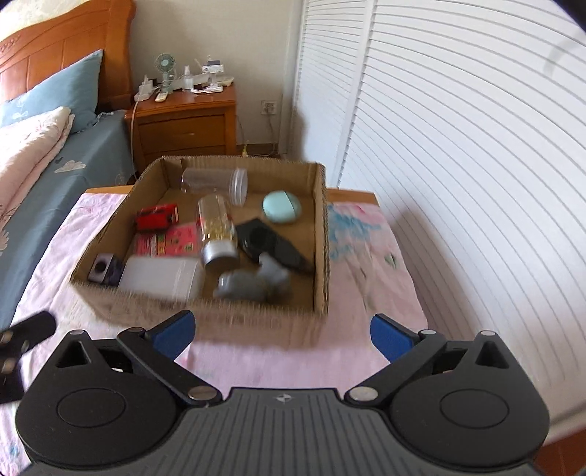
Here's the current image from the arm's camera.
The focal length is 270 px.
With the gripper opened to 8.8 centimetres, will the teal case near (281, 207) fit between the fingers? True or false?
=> true
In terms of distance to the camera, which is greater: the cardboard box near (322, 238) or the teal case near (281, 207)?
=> teal case
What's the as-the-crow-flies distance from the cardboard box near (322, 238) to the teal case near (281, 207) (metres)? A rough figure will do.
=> 0.10
